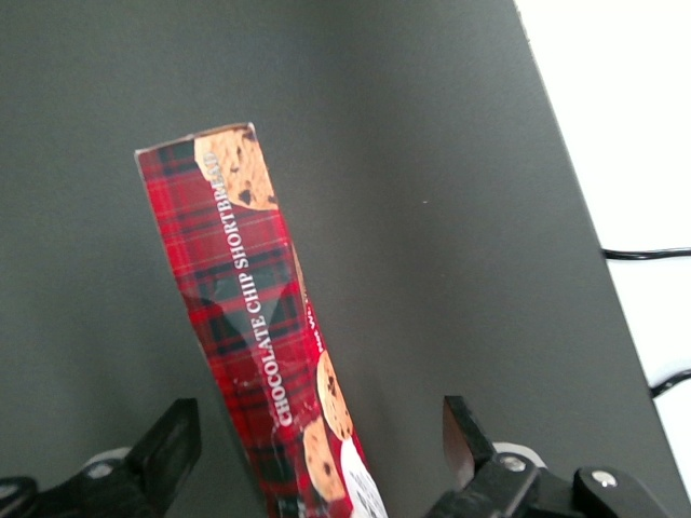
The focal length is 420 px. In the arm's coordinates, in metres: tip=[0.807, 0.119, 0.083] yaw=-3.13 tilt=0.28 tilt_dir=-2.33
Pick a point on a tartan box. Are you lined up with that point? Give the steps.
Tartan box: at (254, 324)
Where the gripper would land: (317, 398)
Error right in the image ≈ -0.024 m
Error up in the image ≈ 0.033 m
Image right, in the arm's axes = (cos(yaw), sin(yaw)) = (cos(-3.13), sin(-3.13)) = (-1.000, -0.012)
Image up, in the arm's axes = (-sin(yaw), cos(yaw)) = (0.012, -1.000)
Move = error right · image right + error up · image up = -0.024 · (-1.000, -0.012) + 0.033 · (0.012, -1.000) = (0.024, -0.033) m
Target = tip + move = (0.807, 0.119) + (0.024, -0.033) = (0.831, 0.086) m
Length of the move = √(0.024² + (-0.033)²) = 0.041 m
Lined up (within 0.02 m)? 0.041 ≥ 0.02, so no
